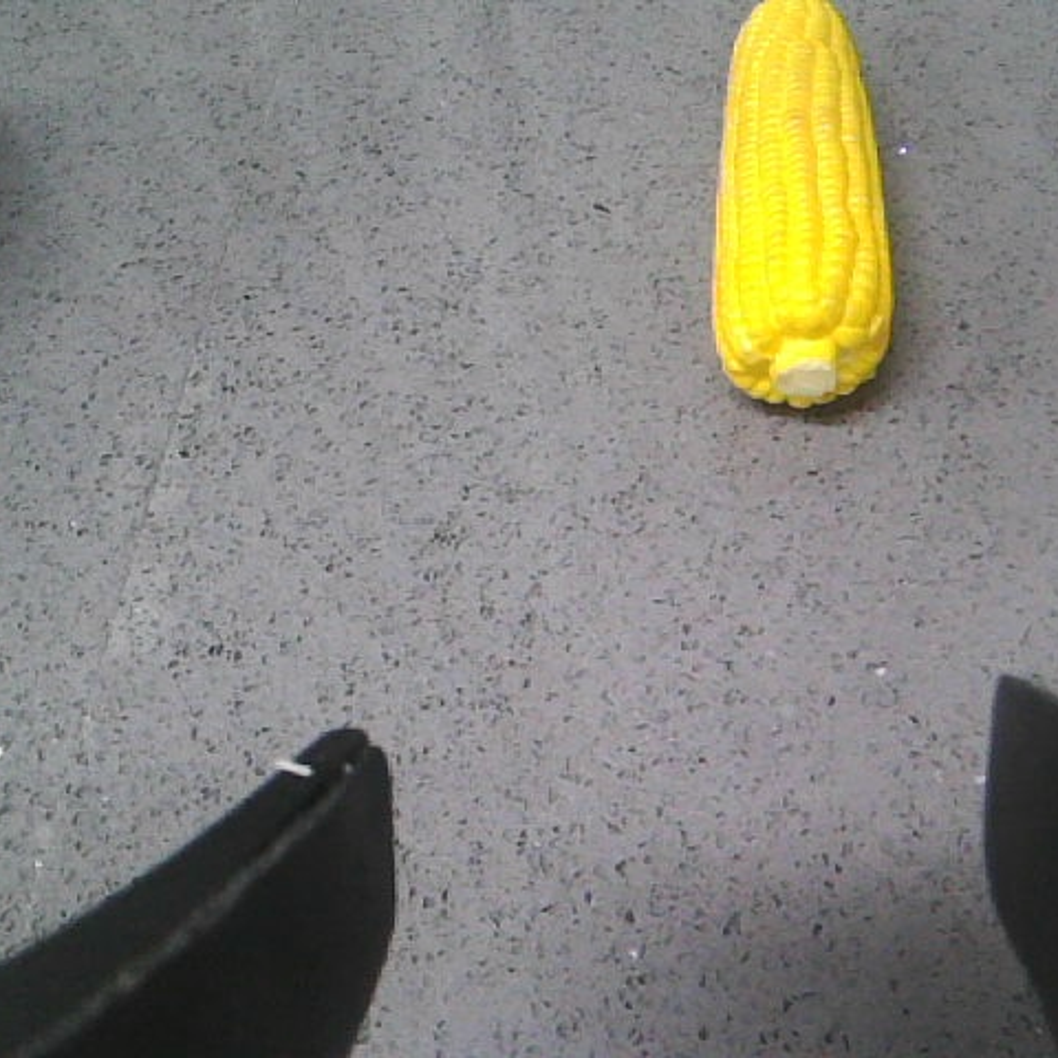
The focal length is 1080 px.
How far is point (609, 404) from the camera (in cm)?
32.2
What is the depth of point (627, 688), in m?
0.274
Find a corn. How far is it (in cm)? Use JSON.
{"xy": [801, 292], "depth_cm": 28.5}
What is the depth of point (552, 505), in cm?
30.3
